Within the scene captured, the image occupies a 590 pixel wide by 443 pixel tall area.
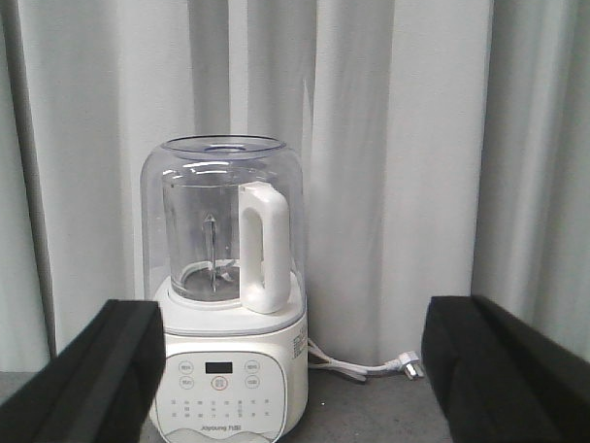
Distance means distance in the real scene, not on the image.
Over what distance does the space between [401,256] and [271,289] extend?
257mm

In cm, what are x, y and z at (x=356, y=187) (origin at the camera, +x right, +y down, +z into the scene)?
(8.9, -5.0, 69.1)

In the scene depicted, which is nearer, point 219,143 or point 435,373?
point 435,373

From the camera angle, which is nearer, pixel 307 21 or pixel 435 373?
pixel 435 373

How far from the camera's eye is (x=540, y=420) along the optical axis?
0.233 ft

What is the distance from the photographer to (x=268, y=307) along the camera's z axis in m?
0.559

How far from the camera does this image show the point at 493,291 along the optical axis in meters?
0.743

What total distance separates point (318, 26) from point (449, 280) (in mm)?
407

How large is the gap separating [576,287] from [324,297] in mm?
394

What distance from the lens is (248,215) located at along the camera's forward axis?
547mm

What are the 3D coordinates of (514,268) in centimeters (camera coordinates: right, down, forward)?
(32.7, 7.0, 72.6)

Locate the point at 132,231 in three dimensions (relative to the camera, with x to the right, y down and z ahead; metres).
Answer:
(-0.239, 0.015, 0.714)

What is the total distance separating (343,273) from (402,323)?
0.410 ft

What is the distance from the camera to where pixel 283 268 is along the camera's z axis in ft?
1.789

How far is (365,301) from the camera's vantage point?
736mm

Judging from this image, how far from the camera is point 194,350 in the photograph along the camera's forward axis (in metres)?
0.531

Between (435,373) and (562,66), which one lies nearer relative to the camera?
(435,373)

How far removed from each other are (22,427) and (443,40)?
2.190ft

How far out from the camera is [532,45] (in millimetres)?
638

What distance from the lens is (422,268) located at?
725mm

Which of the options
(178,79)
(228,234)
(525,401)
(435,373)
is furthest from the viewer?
(178,79)

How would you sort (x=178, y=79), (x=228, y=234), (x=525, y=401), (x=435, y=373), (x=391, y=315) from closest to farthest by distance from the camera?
(x=525, y=401) → (x=435, y=373) → (x=228, y=234) → (x=178, y=79) → (x=391, y=315)

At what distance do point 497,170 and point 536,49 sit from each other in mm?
168
